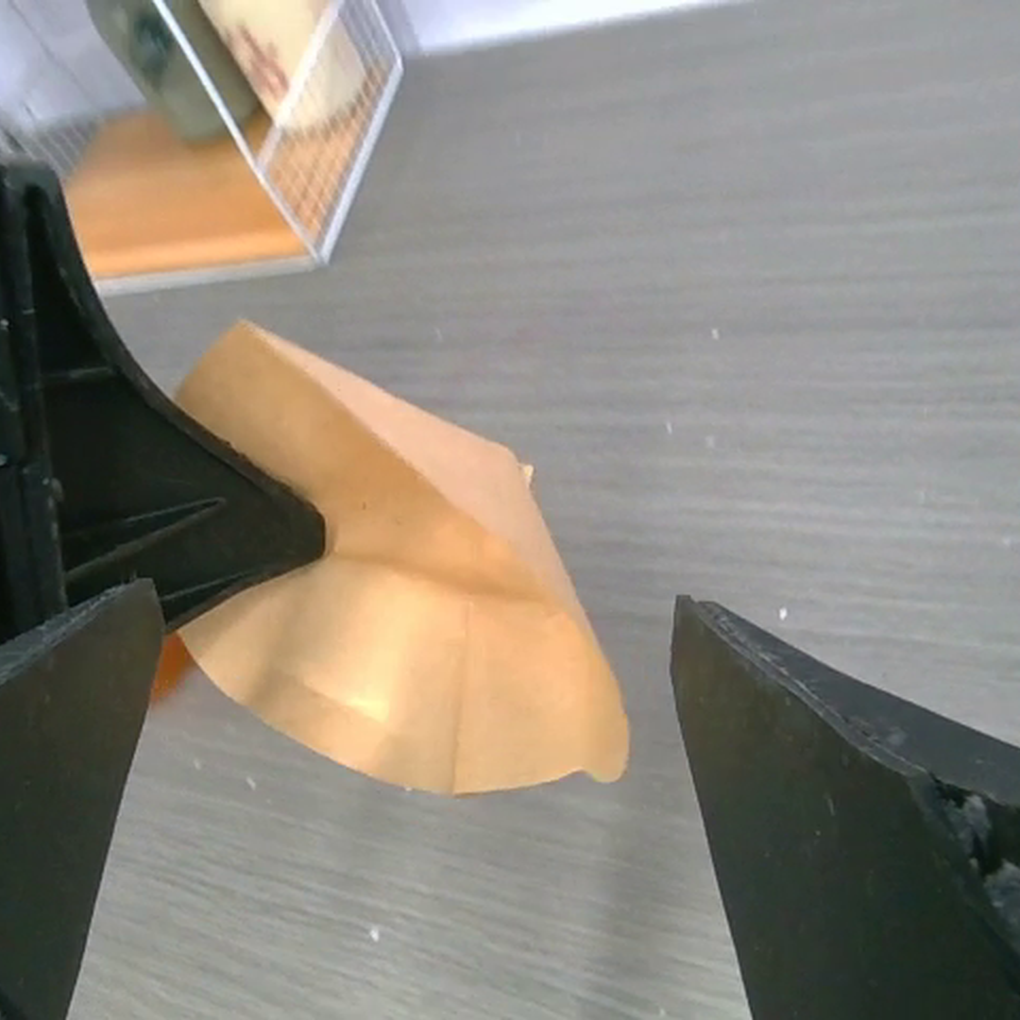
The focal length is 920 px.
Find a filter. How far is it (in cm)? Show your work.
Location: (436, 606)
Edges: (319, 751), (473, 434)
Size in the image = sqrt((473 - 319)^2 + (751 - 434)^2) = 352 px
True size: about 8.6 cm
Depth = focal length * true size / size in the image = 920 * 8.6 / 352 = 22.5 cm
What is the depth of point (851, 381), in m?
0.413
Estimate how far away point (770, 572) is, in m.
0.384
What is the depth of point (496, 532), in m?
0.213
